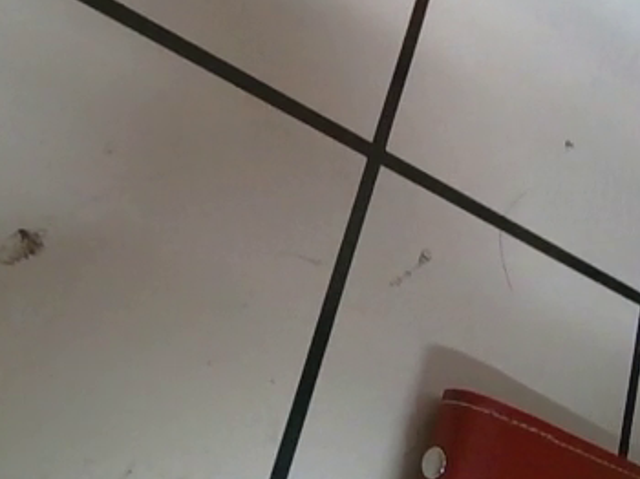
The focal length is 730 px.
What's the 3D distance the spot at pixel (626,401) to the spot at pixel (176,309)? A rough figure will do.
131 mm.
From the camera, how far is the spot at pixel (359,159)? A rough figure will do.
165 mm.
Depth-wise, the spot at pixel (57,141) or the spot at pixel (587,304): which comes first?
The spot at pixel (57,141).
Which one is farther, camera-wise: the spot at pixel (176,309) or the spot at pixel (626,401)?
The spot at pixel (626,401).
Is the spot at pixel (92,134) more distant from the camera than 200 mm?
No.
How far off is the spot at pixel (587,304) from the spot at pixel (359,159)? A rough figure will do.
81 mm.
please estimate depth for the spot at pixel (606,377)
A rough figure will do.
199 mm.
